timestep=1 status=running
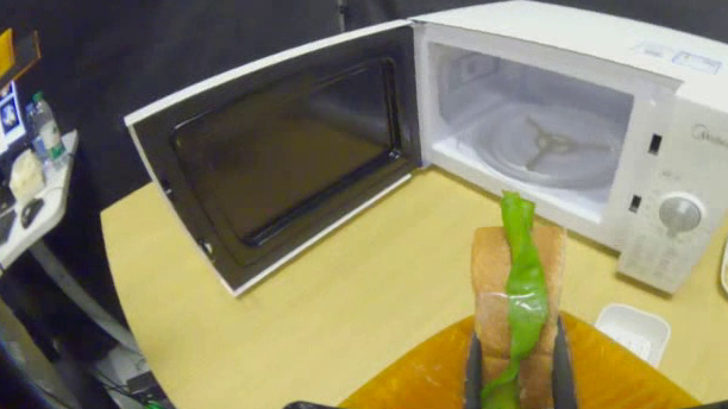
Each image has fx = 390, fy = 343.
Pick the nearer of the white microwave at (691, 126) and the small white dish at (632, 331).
The white microwave.
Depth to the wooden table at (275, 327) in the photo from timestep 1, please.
40.2 centimeters.
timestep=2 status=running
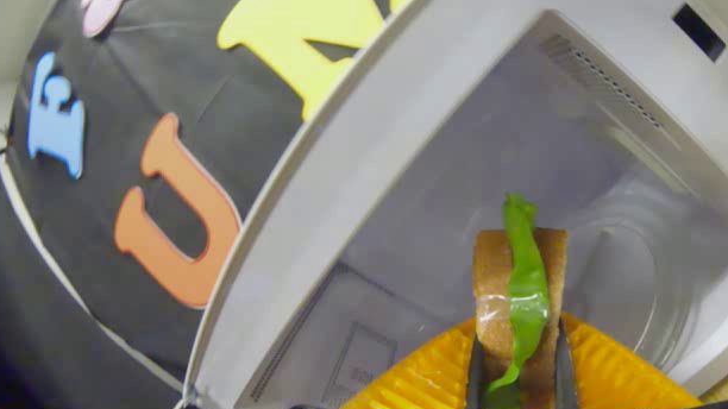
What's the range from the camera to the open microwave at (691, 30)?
7.2 centimeters.
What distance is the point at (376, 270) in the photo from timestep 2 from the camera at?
38.2 centimeters.
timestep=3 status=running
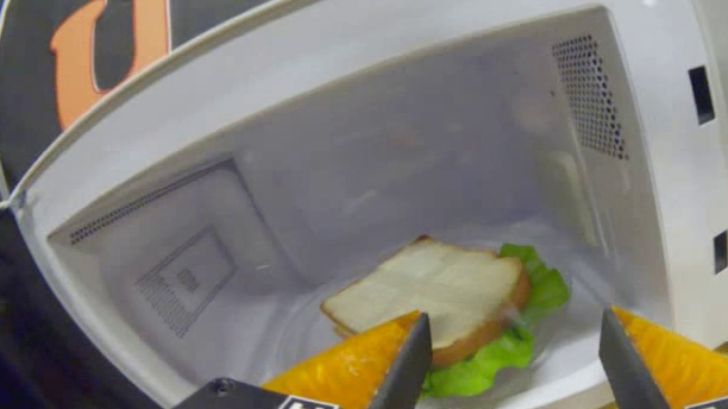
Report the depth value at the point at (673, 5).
7.9 centimeters.
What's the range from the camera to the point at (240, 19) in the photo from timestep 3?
10.7 centimeters.
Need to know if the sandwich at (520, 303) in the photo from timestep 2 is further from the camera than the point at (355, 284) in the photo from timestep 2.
No.
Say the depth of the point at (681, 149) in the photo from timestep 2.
10.7 centimeters.
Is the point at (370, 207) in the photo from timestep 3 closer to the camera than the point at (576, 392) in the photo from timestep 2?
No.
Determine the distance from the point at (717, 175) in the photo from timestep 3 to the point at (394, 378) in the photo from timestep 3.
14.4 centimeters.
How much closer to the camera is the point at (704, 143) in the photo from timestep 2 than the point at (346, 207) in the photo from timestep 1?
43.0 centimeters.
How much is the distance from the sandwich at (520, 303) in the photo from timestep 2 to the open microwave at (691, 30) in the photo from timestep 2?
11.8 centimeters.
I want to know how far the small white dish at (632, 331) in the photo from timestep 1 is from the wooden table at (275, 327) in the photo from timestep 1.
36.7 centimeters.
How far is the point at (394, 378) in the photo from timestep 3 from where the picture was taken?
10.6 centimeters.
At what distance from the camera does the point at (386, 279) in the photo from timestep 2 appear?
38.2 centimeters.
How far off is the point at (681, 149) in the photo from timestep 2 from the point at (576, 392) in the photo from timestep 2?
11.1 centimeters.
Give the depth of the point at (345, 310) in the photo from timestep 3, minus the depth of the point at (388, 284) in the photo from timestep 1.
-17.7 centimeters.
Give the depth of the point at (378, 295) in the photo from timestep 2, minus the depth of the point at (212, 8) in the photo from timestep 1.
-55.3 centimeters.
